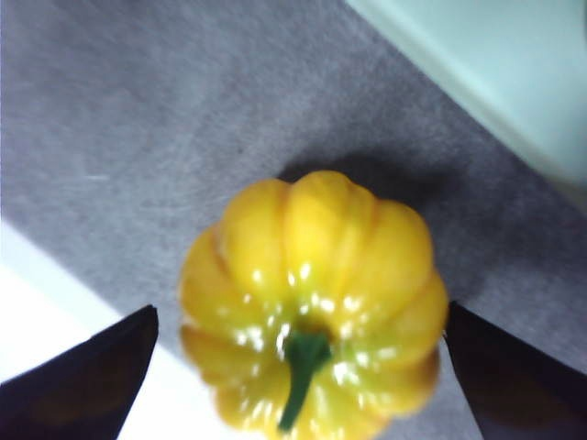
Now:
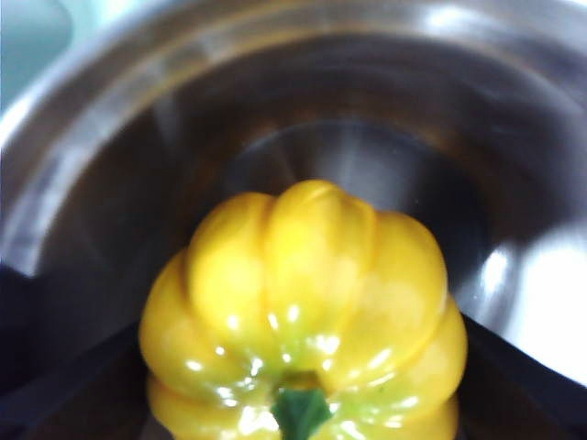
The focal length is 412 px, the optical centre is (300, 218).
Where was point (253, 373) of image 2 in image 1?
moved
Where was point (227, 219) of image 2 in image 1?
moved
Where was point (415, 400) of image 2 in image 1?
moved
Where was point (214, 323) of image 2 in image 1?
moved
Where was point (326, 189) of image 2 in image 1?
moved
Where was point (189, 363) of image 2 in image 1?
moved
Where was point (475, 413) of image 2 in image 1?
on the gripper
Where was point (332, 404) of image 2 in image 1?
moved
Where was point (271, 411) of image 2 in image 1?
moved
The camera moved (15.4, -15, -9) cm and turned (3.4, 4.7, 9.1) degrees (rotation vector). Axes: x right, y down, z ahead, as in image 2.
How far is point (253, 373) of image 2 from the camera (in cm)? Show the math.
Same point in image 1: it moved, so can't triangulate
Depth by eye ≈ 7.5 cm
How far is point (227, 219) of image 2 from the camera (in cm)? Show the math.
Same point in image 1: it moved, so can't triangulate
Depth by eye ≈ 8.6 cm
